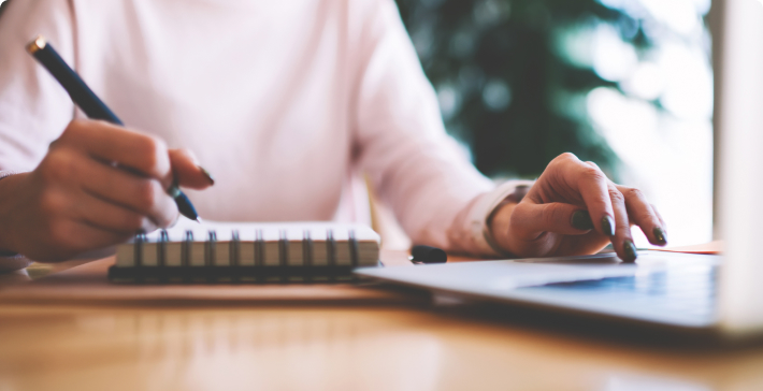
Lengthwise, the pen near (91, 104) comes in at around 13.6cm.
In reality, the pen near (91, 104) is 1.1cm wide.
